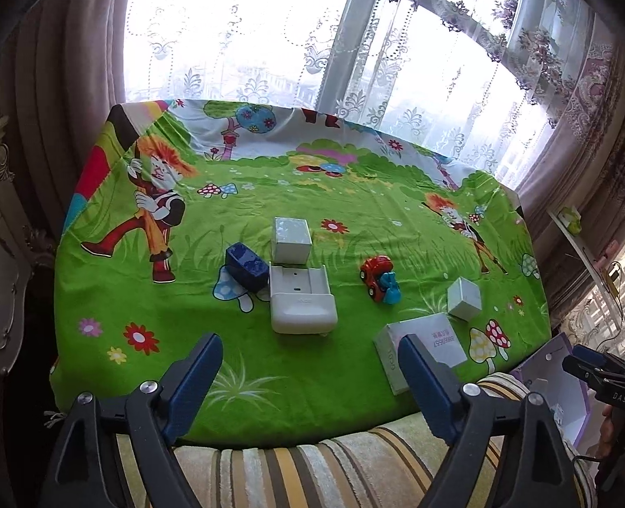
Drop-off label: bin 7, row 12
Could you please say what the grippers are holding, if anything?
Nothing; they appear empty
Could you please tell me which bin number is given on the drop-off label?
The drop-off label gives bin 7.
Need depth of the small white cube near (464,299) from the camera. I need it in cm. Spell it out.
twenty-nine centimetres
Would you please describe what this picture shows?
Several white boxes, a dark blue object and a small red and blue toy lie on a colourful cartoon cloth in front of a curtained window, with dark gripper arms in the foreground.
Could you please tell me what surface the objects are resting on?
A green cartoon-print cloth
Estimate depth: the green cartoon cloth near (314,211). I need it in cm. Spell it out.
thirty-eight centimetres
